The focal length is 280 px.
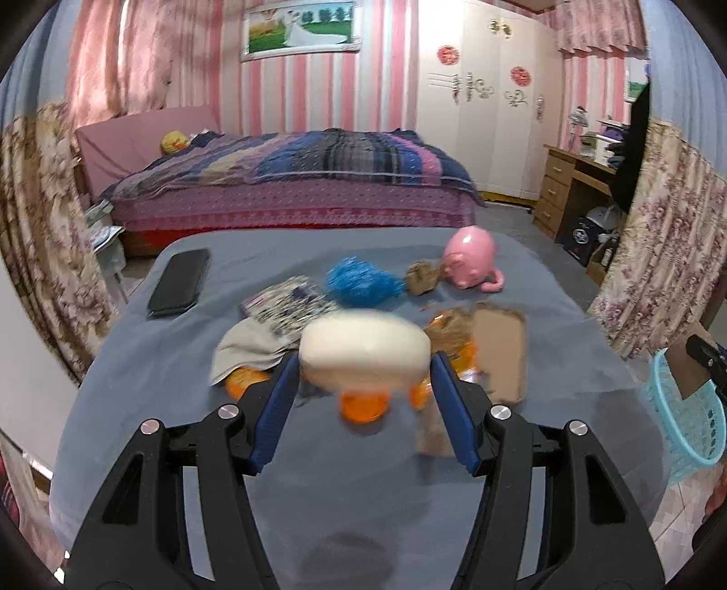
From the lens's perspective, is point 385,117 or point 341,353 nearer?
point 341,353

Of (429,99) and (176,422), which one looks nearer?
(176,422)

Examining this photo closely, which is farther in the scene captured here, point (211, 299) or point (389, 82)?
point (389, 82)

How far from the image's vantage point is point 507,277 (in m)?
0.418

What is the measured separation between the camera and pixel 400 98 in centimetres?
252.7

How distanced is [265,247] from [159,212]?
123.6 cm

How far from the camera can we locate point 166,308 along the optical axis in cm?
31.3

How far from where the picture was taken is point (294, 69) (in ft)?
7.523

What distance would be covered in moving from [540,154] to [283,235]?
292.4 centimetres

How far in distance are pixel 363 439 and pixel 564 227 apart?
7.538 feet

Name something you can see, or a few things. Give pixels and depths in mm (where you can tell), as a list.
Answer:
- patterned packet [289,307]: 322 mm
- cream round lid [364,352]
- black phone [180,282]: 357 mm
- pink pig-shaped cup [473,266]: 364 mm
- orange cap [364,406]: 230 mm
- small brown paper wad [423,278]: 362 mm

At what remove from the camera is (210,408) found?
219 millimetres

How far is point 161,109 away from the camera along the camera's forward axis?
1.659m

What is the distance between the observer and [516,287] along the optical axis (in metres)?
0.397

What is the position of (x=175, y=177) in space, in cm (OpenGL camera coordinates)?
(-99.1, 58.7, -115.3)

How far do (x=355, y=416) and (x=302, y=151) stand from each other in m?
1.313

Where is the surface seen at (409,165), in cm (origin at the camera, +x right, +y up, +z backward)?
(20.8, 54.9, -115.8)

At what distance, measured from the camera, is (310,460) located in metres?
0.192
